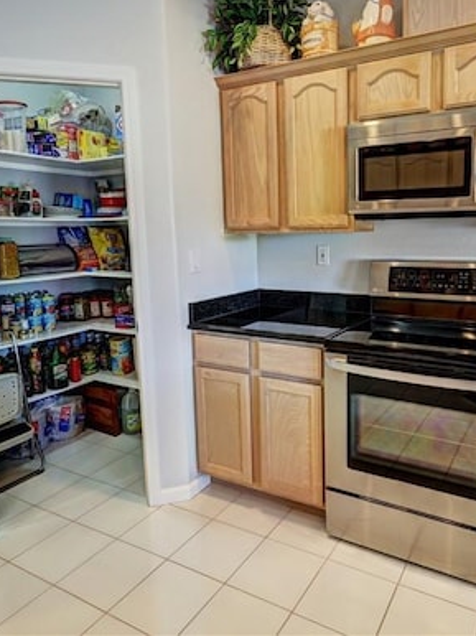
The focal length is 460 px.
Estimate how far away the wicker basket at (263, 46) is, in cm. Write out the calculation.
Edge pixels: (241, 58), (291, 58)
Actual size ≈ 25.1 cm
Size in the image = 291 - 241 = 50 px
Depth = focal length × actual size / size in the image = 460 × 25.1 / 50 = 230.9 cm
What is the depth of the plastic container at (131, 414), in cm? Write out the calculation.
Edge pixels: (129, 389), (132, 434)
Actual size ≈ 31.8 cm
Size in the image = √((132 - 129)² + (434 - 389)²) = 45 px
Depth = focal length × actual size / size in the image = 460 × 31.8 / 45 = 325.1 cm
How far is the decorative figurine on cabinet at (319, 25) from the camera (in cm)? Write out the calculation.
Edge pixels: (319, 0), (319, 55)
Actual size ≈ 26.7 cm
Size in the image = 55 - 0 = 55 px
Depth = focal length × actual size / size in the image = 460 × 26.7 / 55 = 223.3 cm
